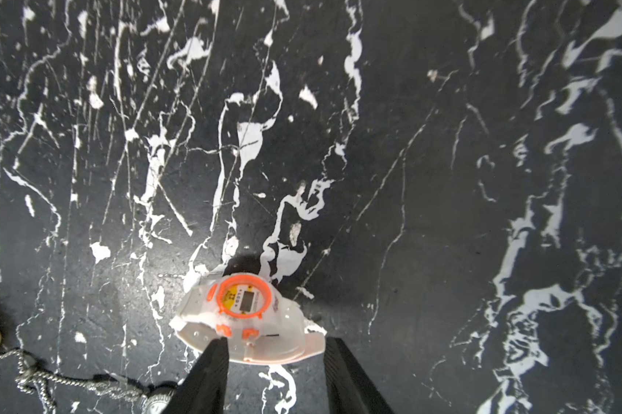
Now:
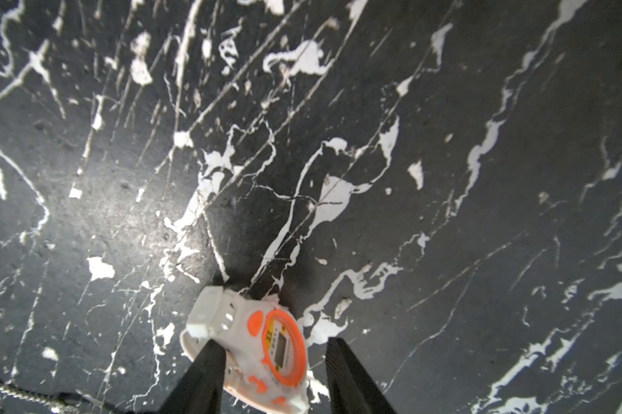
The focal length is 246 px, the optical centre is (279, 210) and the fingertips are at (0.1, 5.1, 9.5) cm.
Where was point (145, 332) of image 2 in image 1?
[143, 300]
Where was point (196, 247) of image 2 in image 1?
[161, 213]
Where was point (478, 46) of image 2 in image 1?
out of view
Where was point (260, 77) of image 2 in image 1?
[167, 74]
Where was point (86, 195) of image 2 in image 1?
[81, 196]
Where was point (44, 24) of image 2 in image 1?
[38, 95]
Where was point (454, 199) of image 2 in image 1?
[349, 105]
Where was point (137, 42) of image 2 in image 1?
[89, 83]
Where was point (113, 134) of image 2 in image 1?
[88, 147]
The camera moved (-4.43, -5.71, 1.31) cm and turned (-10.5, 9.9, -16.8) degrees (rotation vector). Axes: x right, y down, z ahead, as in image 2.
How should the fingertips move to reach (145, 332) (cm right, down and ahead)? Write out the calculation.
Same point in image 1: (143, 300)
Lens distortion: small
With the camera's turn undone = (143, 300) rotated by (10.5, -9.9, 16.8) degrees = (72, 208)
Disparity in y = 208 - 332 = -124 px
Pixels from centre = 208 - 210 = -2 px
Depth = (focal length * move down - pixels from centre * move ahead) / disparity = (246 * (-5.71) - (-2) * 1.31) / (-124) = (-1404.66 - (-2.62)) / (-124) = -1402.04 / (-124) = 11.3 cm
Right of the camera ~ -6.1 cm
Down from the camera ~ 5.2 cm
From the fingertips = (right, down, depth) - fingertips = (-6.1, 5.2, 11.3) - (0.1, 5.1, 9.5) = (-6.2, 0.1, 1.8) cm
Between the fingers? no
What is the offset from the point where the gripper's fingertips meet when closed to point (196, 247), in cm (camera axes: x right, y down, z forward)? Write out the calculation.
Same point in image 1: (161, 213)
Lens distortion: small
With the camera's turn undone = (161, 213) rotated by (10.5, -9.9, 16.8) degrees = (111, 120)
Disparity in y = 120 - 247 = -127 px
Pixels from centre = 120 - 210 = -90 px
Depth = (focal length * move down - pixels from centre * move ahead) / disparity = (246 * (-5.71) - (-90) * 1.31) / (-127) = (-1404.66 - (-117.9)) / (-127) = -1286.76 / (-127) = 10.1 cm
Right of the camera = (x - centre x) * depth / focal length = (196 - 279) * 10.1 / 246 = -3.4 cm
Down from the camera = (y - centre y) * depth / focal length = (247 - 210) * 10.1 / 246 = 1.5 cm
From the fingertips = (right, down, depth) - fingertips = (-3.4, 1.5, 10.1) - (0.1, 5.1, 9.5) = (-3.5, -3.6, 0.6) cm
Between the fingers? no
